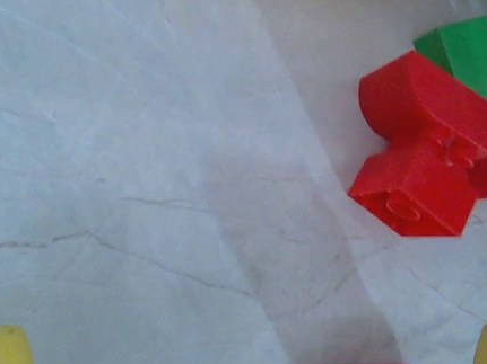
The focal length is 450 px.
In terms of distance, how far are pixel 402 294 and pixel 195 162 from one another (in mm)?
100

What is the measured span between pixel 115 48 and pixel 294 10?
0.07 m

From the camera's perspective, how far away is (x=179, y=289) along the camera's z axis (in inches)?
5.87

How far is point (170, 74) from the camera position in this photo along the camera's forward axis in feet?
0.51

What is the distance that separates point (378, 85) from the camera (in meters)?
0.17

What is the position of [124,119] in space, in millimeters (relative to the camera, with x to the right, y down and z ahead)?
(-40, -21, 149)

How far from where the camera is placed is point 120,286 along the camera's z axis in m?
0.14

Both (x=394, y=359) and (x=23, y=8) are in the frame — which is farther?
(x=394, y=359)

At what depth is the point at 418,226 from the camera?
0.532 ft

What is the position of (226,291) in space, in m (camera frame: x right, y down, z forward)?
(-0.006, 0.038, 0.154)

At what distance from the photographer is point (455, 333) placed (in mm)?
185

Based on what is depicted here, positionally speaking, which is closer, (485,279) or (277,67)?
(277,67)

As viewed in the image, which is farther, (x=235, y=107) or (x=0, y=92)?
(x=235, y=107)

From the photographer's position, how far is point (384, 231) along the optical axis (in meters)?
0.18

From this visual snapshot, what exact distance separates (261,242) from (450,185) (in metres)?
0.07

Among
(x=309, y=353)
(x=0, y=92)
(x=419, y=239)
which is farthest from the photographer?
(x=419, y=239)

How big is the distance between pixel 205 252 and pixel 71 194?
0.05 m

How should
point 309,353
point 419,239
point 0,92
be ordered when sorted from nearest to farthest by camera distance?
point 0,92 < point 309,353 < point 419,239

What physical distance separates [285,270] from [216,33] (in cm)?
9.1

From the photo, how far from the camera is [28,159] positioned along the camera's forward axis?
138 mm

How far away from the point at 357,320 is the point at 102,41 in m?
0.14

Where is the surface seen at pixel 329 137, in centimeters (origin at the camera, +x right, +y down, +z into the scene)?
(3.4, -1.7, 17.5)

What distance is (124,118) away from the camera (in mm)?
149
